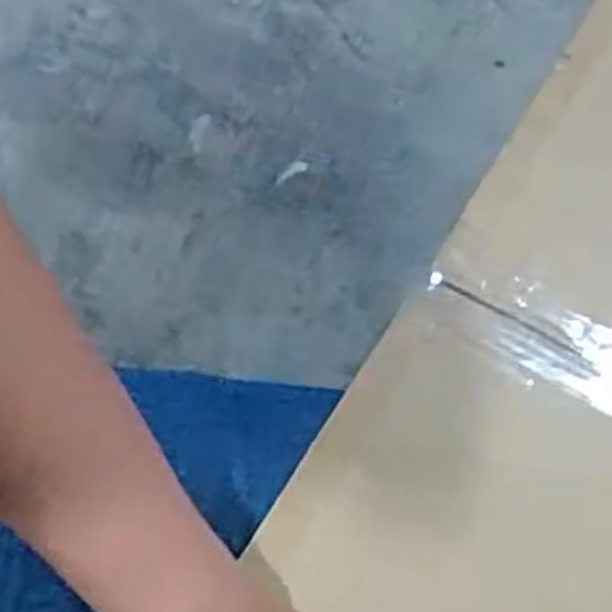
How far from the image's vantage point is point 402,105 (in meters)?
1.504

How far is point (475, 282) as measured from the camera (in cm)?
55.0

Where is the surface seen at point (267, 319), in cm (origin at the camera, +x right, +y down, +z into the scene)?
(-5.3, 2.0, 135.6)

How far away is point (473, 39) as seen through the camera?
1.557 metres

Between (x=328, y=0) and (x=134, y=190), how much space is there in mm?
500

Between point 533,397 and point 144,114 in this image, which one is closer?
point 533,397

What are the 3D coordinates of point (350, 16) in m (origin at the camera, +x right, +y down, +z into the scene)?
(0.074, -0.467, 1.597)

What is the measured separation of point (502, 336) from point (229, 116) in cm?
103.9

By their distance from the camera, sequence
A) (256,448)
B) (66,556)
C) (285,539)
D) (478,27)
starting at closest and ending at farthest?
(66,556) < (285,539) < (256,448) < (478,27)

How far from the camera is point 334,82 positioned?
1533 millimetres

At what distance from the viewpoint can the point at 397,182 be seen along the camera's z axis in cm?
144.4

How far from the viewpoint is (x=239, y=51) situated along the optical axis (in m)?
1.555

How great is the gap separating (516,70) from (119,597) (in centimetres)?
133.7

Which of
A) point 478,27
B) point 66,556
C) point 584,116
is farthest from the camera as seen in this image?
point 478,27

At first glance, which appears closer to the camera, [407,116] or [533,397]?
[533,397]

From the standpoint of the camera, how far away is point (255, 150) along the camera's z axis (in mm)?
1484

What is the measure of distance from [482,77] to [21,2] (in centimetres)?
72.0

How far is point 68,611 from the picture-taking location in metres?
0.472

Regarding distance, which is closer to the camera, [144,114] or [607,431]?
[607,431]

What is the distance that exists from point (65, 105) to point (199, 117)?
201 mm

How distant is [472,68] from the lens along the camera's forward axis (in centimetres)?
153.2

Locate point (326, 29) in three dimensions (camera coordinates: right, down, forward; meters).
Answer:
(0.035, -0.441, 1.584)

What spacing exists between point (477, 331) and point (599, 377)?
0.072 meters
